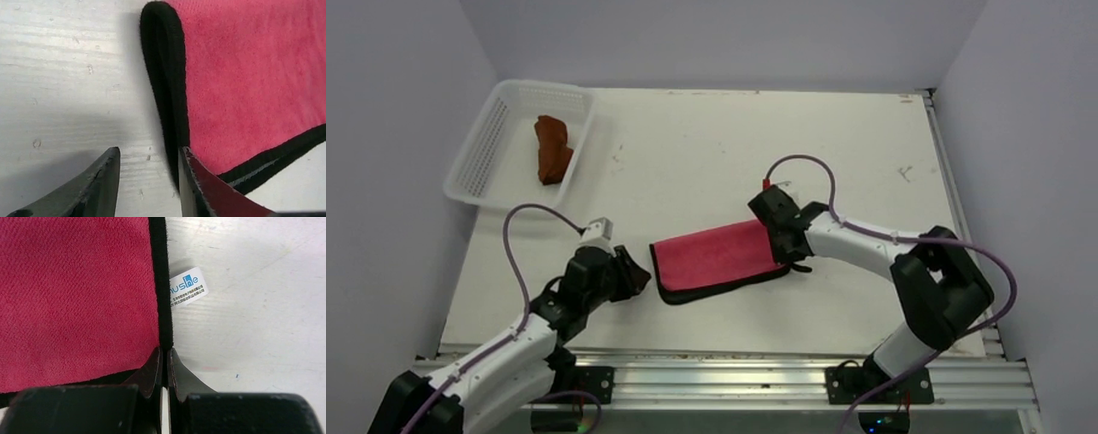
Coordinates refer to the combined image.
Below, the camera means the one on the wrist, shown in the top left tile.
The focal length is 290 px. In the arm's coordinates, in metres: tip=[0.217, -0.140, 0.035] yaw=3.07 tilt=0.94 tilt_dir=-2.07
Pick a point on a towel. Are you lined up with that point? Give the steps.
Towel: pixel (281, 62)
Where the gripper would land if lowered vertically: (128, 144)
Error right in the image ~ 0.125 m
Error up in the image ~ 0.055 m
Image right, in the arm's axes = (cos(yaw), sin(yaw)) = (cos(3.07), sin(3.07)) = (-0.997, 0.072)
Image up, in the arm's axes = (-sin(yaw), cos(yaw)) = (-0.072, -0.997)
Move = error right * image right + error up * image up = 0.125 * (-0.997, 0.072) + 0.055 * (-0.072, -0.997) = (-0.129, -0.046) m
Goal = tip + move = (0.217, -0.140) + (-0.129, -0.046) = (0.088, -0.186) m
Length of the move = sqrt((-0.129)**2 + (-0.046)**2) = 0.137 m
Lined up (within 0.02 m)? 0.137 >= 0.02, so no
